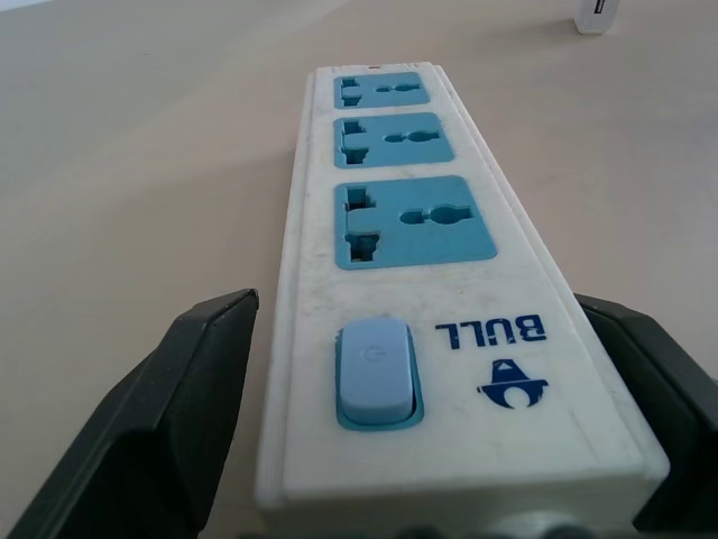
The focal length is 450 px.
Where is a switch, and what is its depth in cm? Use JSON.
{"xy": [375, 386], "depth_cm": 6.6}
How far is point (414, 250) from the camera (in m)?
0.09
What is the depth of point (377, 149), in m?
0.12
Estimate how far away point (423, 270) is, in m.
0.09
